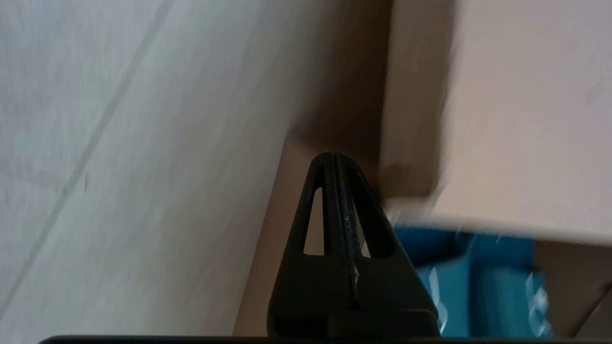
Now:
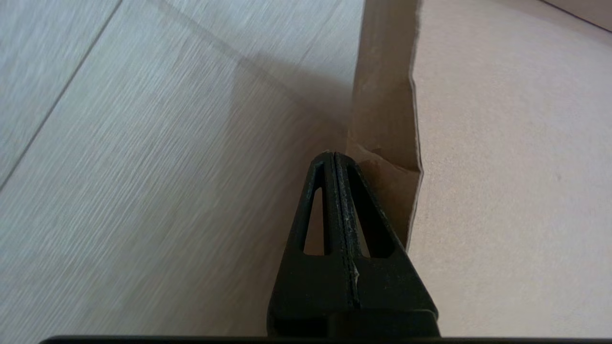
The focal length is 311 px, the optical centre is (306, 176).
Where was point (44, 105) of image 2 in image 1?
out of view
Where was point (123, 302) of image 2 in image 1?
[281, 94]
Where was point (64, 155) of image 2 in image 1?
out of view
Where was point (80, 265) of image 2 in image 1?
[251, 47]
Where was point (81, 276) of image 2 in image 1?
[251, 59]
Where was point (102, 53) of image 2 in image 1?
out of view
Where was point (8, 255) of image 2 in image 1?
[198, 20]
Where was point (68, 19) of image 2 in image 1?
out of view
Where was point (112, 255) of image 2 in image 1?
[278, 44]
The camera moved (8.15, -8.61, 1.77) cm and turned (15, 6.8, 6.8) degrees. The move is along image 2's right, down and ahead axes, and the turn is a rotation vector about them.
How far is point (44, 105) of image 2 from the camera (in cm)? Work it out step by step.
Same point in image 1: out of view, so can't triangulate
Depth by eye ≈ 19.1 cm
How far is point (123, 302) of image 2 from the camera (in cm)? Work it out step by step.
Same point in image 1: (281, 94)
Lens distortion: small
With the camera's turn undone = (281, 94) rotated by (-15, -6.8, -6.8) degrees = (240, 182)
Shift in y = 182 - 302 = -120 px
Pixels from centre = 182 - 176 = 6 px
Depth = (focal length · move down - pixels from centre · move ahead) / shift = (311 · (-8.61) - 6 · 1.77) / (-120) = (-2677.71 - 10.62) / (-120) = -2688.33 / (-120) = 22.4 cm
